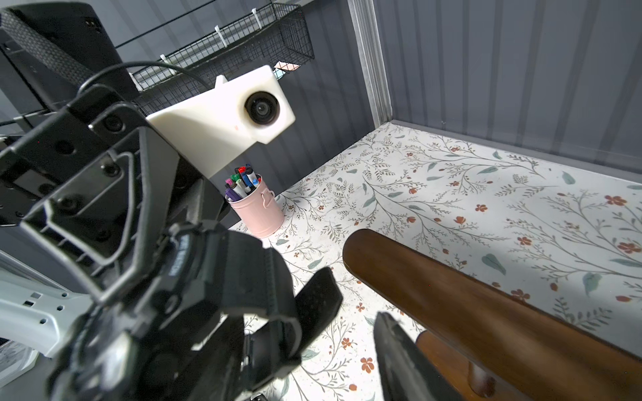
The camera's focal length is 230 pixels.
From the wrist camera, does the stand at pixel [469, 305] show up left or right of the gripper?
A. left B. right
B
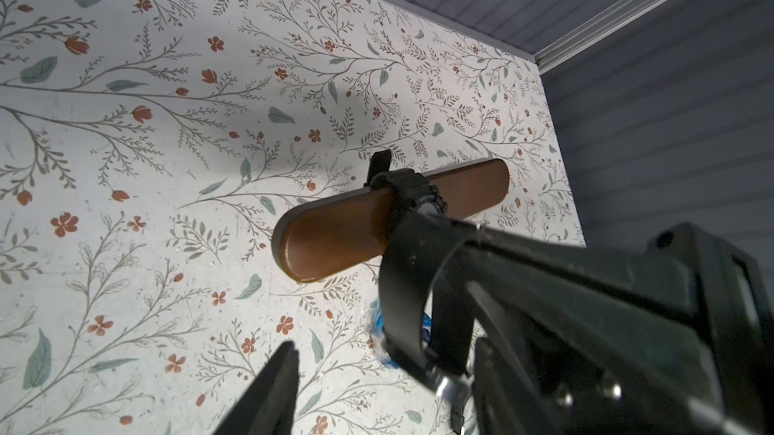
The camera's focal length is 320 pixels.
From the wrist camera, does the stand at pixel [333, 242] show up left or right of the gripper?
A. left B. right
A
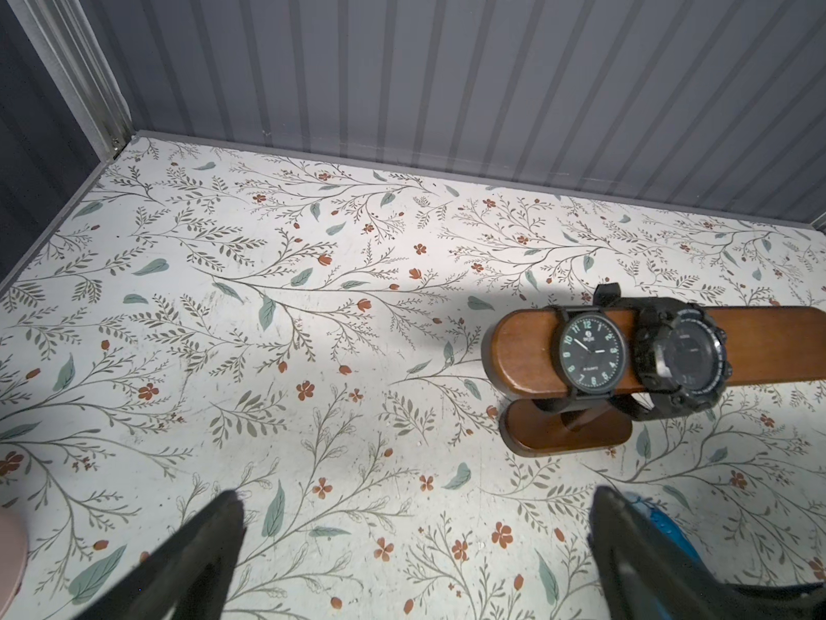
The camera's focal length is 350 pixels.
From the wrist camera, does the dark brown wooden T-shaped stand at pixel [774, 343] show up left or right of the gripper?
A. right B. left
A
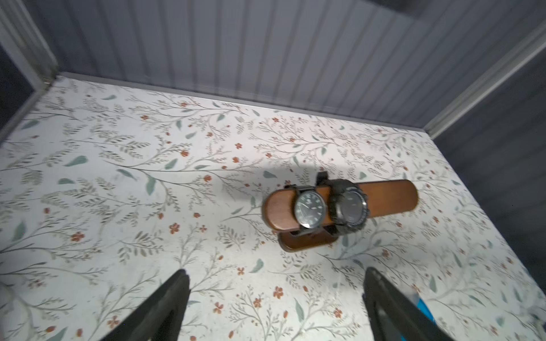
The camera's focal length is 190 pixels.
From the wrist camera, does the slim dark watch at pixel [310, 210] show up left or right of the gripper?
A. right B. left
A
